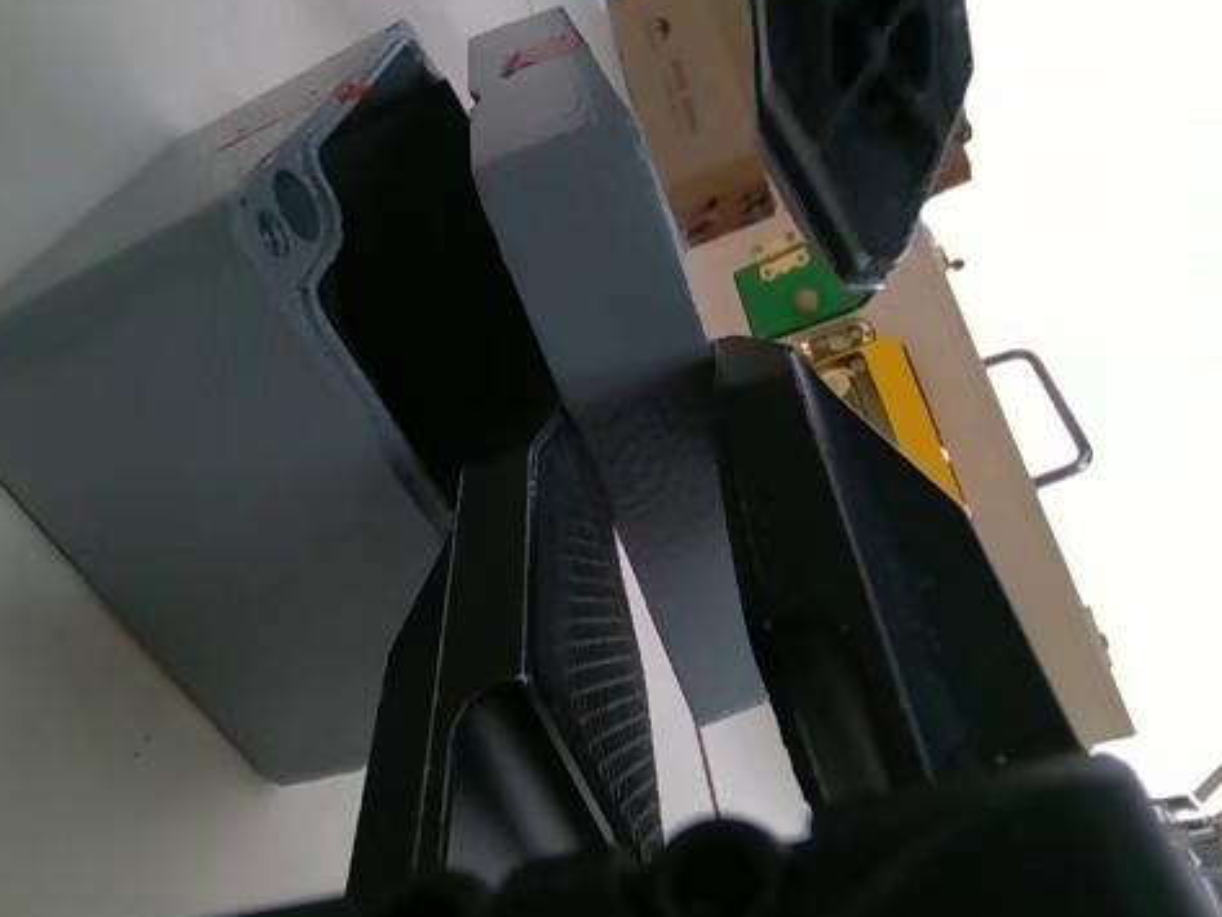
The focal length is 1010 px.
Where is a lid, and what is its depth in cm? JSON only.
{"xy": [592, 257], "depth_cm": 8.7}
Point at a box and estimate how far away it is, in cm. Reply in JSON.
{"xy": [166, 406], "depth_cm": 9.8}
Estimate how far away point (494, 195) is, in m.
0.085
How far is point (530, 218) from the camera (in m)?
0.085
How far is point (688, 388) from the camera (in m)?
0.094
